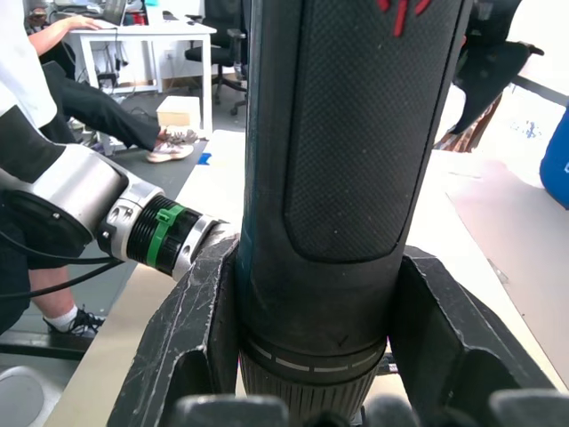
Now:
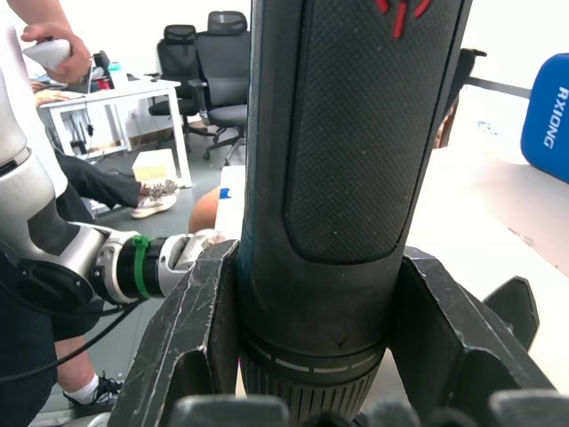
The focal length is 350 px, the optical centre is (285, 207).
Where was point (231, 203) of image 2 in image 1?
[205, 171]
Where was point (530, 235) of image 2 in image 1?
[508, 272]
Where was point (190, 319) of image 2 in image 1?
on the gripper
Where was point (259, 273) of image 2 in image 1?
on the gripper
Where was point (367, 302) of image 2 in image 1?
on the gripper
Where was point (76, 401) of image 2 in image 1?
[53, 327]
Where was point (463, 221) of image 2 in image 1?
[442, 240]
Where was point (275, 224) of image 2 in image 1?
on the gripper
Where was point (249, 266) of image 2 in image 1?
on the gripper
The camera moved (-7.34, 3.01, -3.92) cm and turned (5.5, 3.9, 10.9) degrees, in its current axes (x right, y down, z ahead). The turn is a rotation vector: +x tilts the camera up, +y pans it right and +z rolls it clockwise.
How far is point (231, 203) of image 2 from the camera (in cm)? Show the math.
Same point in image 1: (205, 171)
Lens distortion: small
Without the rotation = (205, 171) rotated by (-5.5, -3.9, -10.9) degrees = (178, 222)
Parallax in x = 178 - 231 = -53 px
Pixels from centre = 178 - 285 = -107 px
Depth = (focal length * move right - pixels from centre * move ahead) / parallax = (350 * (-7.34) - (-107) * (-3.92)) / (-53) = (-2569 - 419.44) / (-53) = -2988.44 / (-53) = 56.4 cm
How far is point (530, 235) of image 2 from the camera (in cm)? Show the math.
Same point in image 1: (508, 272)
Lens distortion: small
Without the rotation = (508, 272) rotated by (-5.5, -3.9, -10.9) degrees = (490, 263)
Parallax in x = 490 - 530 = -40 px
Pixels from centre = 490 - 285 = 205 px
Depth = (focal length * move right - pixels from centre * move ahead) / parallax = (350 * (-7.34) - 205 * (-3.92)) / (-40) = (-2569 - (-803.6)) / (-40) = -1765.4 / (-40) = 44.1 cm
